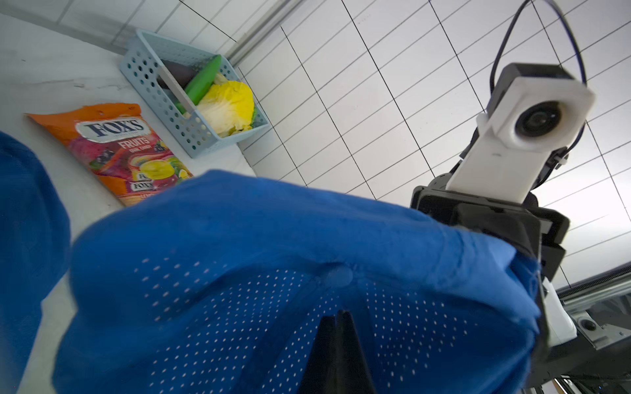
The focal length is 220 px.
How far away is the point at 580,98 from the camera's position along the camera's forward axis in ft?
0.326

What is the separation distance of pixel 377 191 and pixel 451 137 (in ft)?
0.767

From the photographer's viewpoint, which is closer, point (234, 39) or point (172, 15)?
point (172, 15)

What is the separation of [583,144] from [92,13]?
3.439 ft

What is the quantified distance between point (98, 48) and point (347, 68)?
51.4 cm

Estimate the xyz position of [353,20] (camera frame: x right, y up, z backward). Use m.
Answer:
(0.074, 0.435, -0.579)

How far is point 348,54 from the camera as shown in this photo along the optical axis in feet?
1.963

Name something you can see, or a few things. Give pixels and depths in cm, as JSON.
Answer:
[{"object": "orange candy bag", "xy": [122, 150], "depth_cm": 30.8}]

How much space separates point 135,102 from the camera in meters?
0.395

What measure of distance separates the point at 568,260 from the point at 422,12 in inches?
28.14

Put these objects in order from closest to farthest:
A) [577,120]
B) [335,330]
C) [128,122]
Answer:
[335,330] < [577,120] < [128,122]

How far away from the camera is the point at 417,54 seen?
566mm

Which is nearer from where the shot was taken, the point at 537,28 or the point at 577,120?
the point at 577,120

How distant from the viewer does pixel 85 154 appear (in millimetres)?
275

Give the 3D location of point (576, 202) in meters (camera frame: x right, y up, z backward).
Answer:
(0.637, -0.010, -0.558)

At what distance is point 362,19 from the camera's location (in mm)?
574

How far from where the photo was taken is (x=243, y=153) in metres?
0.725

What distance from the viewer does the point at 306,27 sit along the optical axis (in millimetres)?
605
